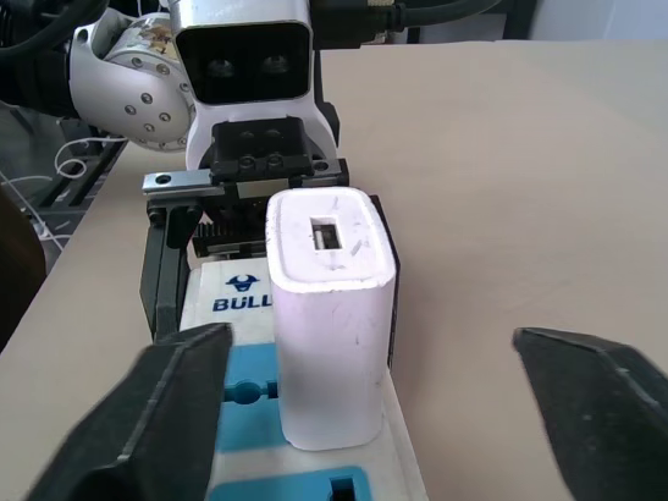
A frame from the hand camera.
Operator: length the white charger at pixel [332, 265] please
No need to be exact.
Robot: 6 centimetres
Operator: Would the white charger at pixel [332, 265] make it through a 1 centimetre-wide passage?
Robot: no
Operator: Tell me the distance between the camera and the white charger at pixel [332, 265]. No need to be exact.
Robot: 10 centimetres
